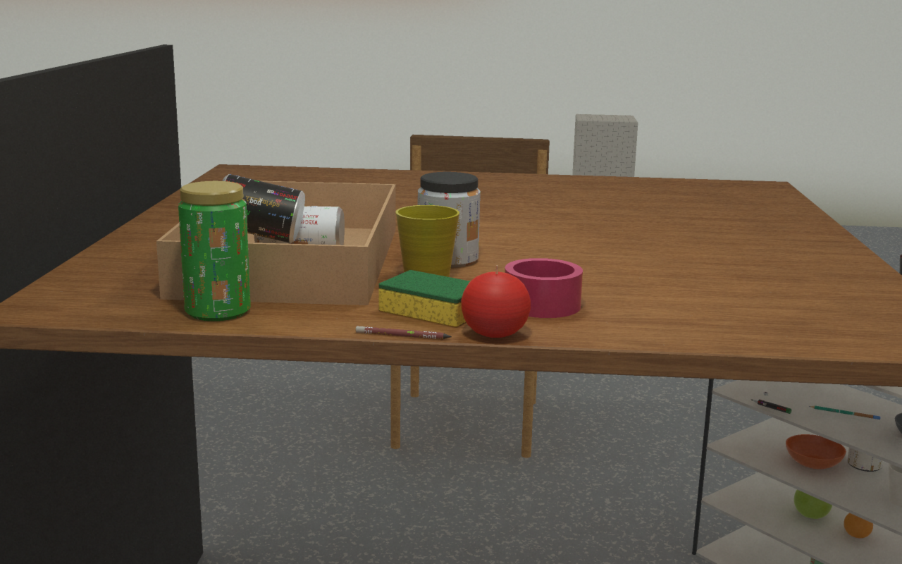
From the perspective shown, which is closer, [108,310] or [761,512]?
[108,310]

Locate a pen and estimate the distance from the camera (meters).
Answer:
[402, 333], 1.170 meters

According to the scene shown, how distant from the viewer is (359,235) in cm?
159.4

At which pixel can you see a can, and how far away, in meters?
(271, 209), 1.388 meters

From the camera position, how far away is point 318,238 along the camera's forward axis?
57.64 inches

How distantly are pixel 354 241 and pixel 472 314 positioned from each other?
1.502ft

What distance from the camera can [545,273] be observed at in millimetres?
1316

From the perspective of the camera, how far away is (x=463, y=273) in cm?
141.7

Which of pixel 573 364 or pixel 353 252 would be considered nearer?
pixel 573 364

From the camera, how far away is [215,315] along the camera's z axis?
1204 millimetres

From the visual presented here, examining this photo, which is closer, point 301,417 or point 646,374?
point 646,374

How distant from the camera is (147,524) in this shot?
2.060m

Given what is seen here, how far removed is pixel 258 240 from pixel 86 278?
0.785 feet

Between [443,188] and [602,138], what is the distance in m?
2.884

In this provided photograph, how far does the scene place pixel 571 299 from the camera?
49.21 inches

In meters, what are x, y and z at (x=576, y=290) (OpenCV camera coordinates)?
(0.153, 0.011, 1.254)

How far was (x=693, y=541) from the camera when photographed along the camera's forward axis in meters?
2.468

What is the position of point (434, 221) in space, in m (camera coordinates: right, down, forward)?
(-0.021, -0.077, 1.324)

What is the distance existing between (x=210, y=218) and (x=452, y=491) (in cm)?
172.6
